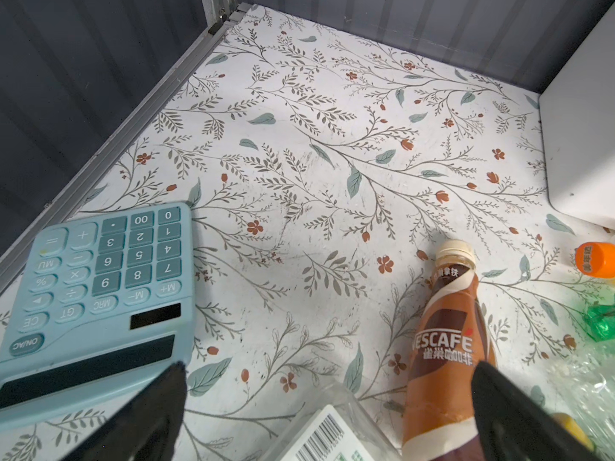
If the image is covered over from the top downward, is the pale blue calculator located at x=95, y=301 hidden before the barcode label located at x=317, y=440? -> yes
If the robot finishes with the pale blue calculator located at x=95, y=301 and moves on to the barcode label located at x=317, y=440, is its sideways motion in the image to the left or right? -> right
With x counting up from the image's left edge, would assigning the pale blue calculator located at x=95, y=301's x to the barcode label located at x=317, y=440 by mistake give an x that is too large or too small? -> too small
